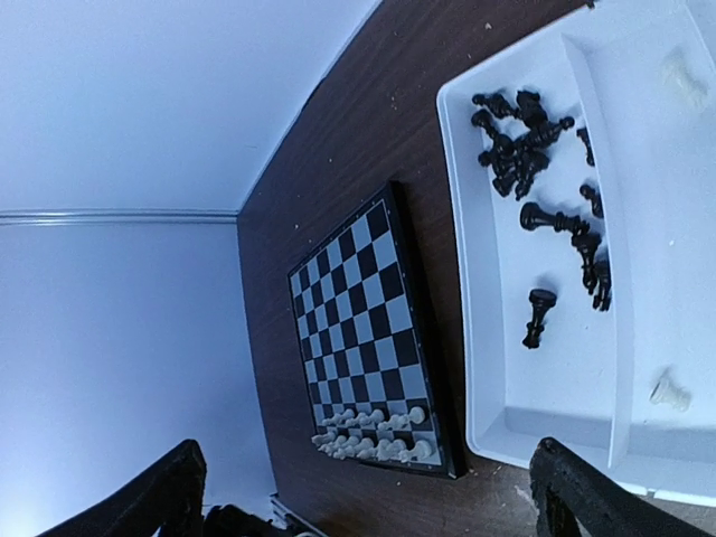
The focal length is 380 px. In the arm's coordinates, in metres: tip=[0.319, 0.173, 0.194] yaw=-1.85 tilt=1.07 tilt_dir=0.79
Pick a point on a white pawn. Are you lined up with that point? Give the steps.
White pawn: at (667, 392)
Going straight down, the gripper lands at: (612, 364)
Offset right in the picture ≈ 0.032 m
Offset up in the picture ≈ -0.015 m
Picture right, in the arm's axes = (cos(yaw), sin(yaw)) = (cos(-1.85), sin(-1.85)) = (-0.276, -0.961)
Picture up, in the arm's axes = (-sin(yaw), cos(yaw)) = (0.961, -0.276)
Move = offset right · picture right + offset up · picture up = 0.032 · (-0.276, -0.961) + (-0.015) · (0.961, -0.276) = (-0.023, -0.027) m
Target = tip + move = (0.319, 0.173) + (-0.023, -0.027) = (0.296, 0.146) m
Distance to move = √((-0.023)² + (-0.027)²) = 0.035 m
Lined up (within 0.02 m)? 0.035 ≥ 0.02, so no
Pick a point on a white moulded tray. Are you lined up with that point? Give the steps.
White moulded tray: at (577, 391)
Going straight down, the gripper lands at: (612, 364)
Offset right in the picture ≈ -0.031 m
Offset up in the picture ≈ -0.026 m
Picture right, in the arm's axes = (cos(yaw), sin(yaw)) = (cos(-1.85), sin(-1.85)) = (-0.276, -0.961)
Picture up, in the arm's axes = (-sin(yaw), cos(yaw)) = (0.961, -0.276)
Move = offset right · picture right + offset up · picture up = -0.031 · (-0.276, -0.961) + (-0.026) · (0.961, -0.276) = (-0.016, 0.037) m
Target = tip + move = (0.319, 0.173) + (-0.016, 0.037) = (0.303, 0.210) m
Distance to move = √((-0.016)² + 0.037²) = 0.040 m
Lined up (within 0.02 m)? 0.040 ≥ 0.02, so no
